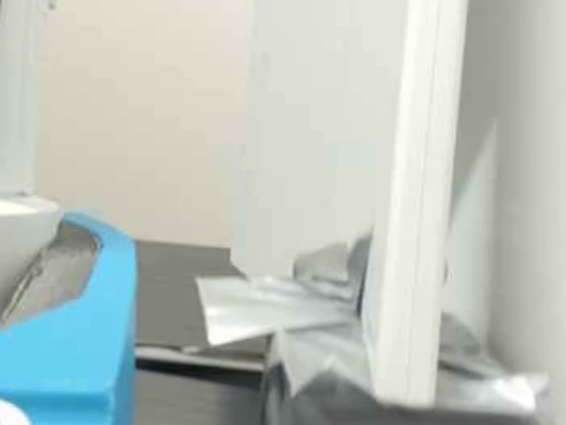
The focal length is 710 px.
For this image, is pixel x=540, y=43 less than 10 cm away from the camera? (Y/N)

N

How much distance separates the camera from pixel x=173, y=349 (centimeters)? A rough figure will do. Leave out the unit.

53

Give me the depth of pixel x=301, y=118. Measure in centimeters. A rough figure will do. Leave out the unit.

48

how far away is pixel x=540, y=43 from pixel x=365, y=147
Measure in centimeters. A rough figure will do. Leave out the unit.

12

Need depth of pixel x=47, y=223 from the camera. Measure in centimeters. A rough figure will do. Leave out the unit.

11

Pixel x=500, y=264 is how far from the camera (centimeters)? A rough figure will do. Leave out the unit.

33

